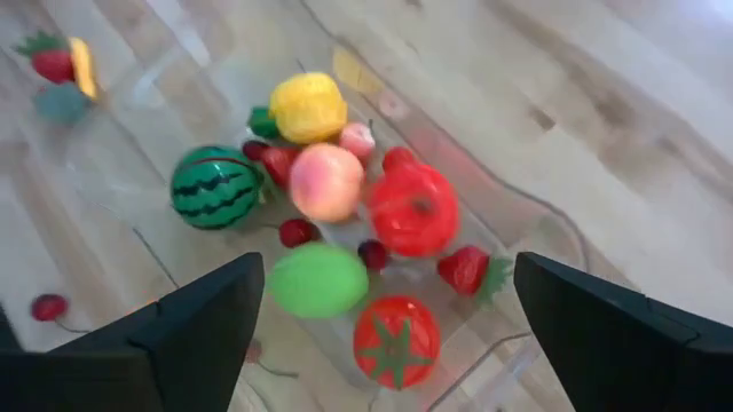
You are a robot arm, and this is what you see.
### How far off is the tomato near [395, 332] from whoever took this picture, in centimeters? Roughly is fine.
About 22 cm

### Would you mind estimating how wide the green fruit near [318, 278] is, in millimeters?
About 59 mm

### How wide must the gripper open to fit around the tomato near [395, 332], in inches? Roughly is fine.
About 2 in

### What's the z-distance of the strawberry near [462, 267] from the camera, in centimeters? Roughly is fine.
About 23 cm

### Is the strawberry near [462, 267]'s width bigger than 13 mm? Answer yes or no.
Yes

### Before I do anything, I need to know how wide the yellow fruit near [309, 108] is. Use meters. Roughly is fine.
About 0.05 m

